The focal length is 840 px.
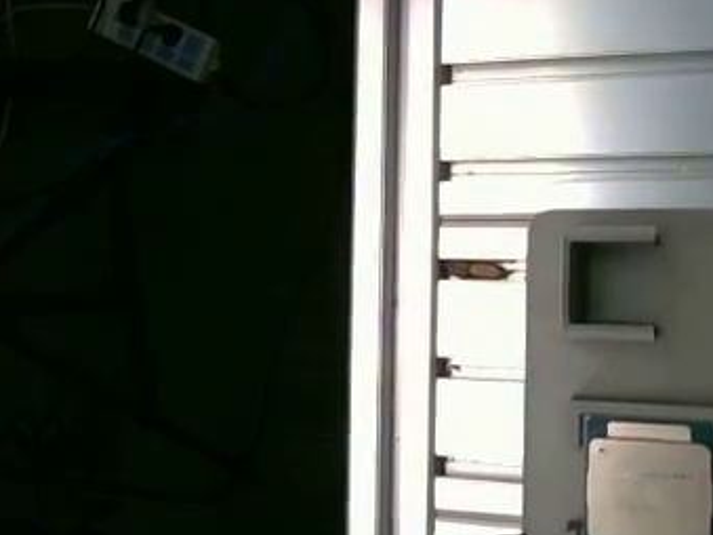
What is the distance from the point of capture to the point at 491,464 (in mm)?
325

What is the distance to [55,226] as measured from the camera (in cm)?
128.8

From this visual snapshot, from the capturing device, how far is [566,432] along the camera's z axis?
1.002ft

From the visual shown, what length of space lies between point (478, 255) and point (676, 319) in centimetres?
7.8

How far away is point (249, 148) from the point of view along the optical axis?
1.179 metres

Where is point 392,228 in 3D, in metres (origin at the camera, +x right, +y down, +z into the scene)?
(0.015, -0.016, 0.340)

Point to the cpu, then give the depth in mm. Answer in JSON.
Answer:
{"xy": [648, 496], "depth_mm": 288}

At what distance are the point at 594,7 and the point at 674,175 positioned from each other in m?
0.071

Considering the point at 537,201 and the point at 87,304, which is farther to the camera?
the point at 87,304

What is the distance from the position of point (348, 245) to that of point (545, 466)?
82.6cm

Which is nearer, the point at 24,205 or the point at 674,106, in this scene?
the point at 674,106

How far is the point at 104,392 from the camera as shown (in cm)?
125.2

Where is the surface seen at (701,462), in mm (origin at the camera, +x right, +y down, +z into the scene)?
(120, 68, 283)

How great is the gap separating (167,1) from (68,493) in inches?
29.41

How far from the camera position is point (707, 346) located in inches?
11.44

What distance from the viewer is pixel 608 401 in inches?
11.90

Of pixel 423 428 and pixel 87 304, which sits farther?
pixel 87 304

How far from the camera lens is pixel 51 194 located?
1292mm
